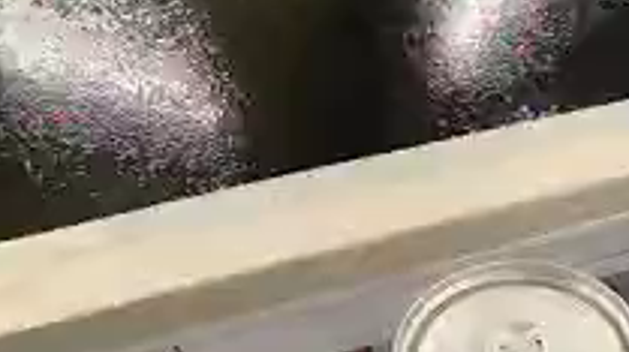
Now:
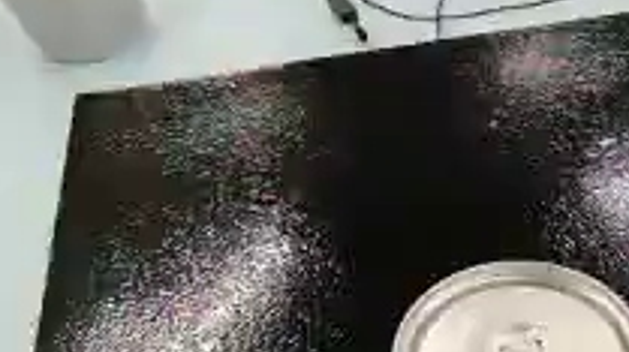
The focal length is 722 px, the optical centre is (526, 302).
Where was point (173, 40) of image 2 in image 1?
hidden
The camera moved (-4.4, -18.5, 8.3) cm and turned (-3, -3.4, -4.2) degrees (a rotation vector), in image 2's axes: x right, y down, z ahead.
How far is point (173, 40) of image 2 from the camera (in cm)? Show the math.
In image 1: hidden, so can't triangulate
Estimated depth: about 187.9 cm
